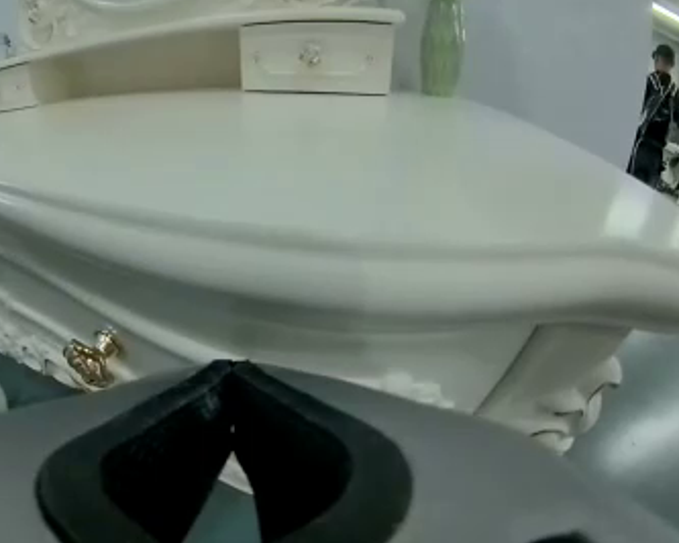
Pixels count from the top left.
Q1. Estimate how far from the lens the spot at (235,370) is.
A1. Depth: 3.9 in.

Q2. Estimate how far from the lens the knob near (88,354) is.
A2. Depth: 4.9 in.

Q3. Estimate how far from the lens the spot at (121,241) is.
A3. Depth: 2.9 in.

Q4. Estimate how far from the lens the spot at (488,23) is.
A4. Depth: 14.4 in.

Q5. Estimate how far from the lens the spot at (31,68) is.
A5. Depth: 9.7 in.

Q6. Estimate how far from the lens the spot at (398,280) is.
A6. Depth: 3.1 in.

